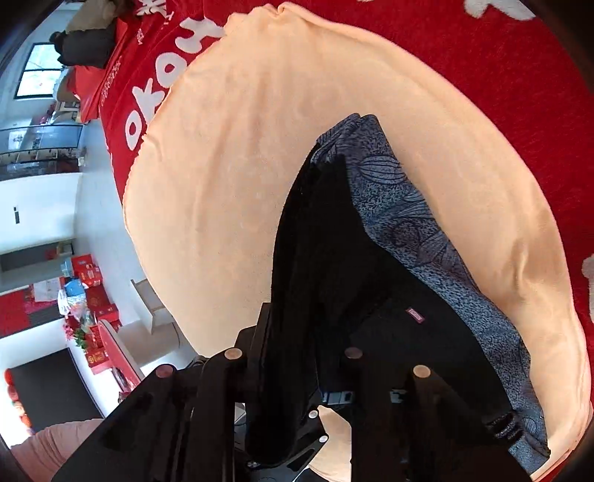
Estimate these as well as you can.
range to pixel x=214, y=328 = 28 centimeters.
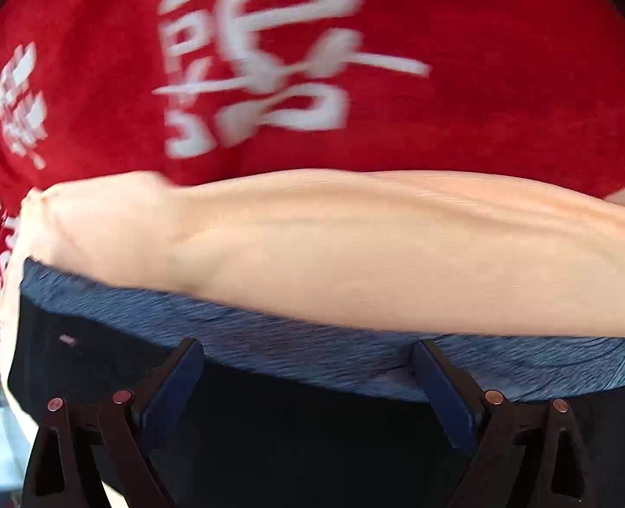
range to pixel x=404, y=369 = 11 centimeters.
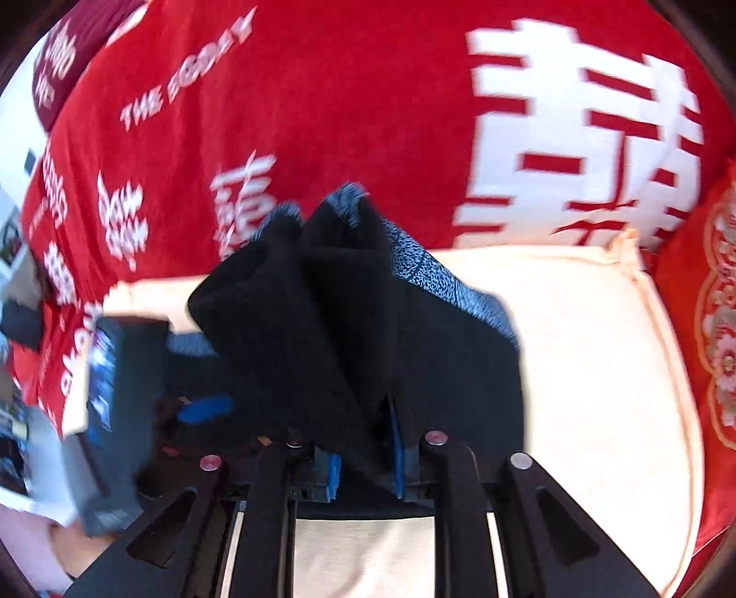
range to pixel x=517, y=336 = 25 centimeters.
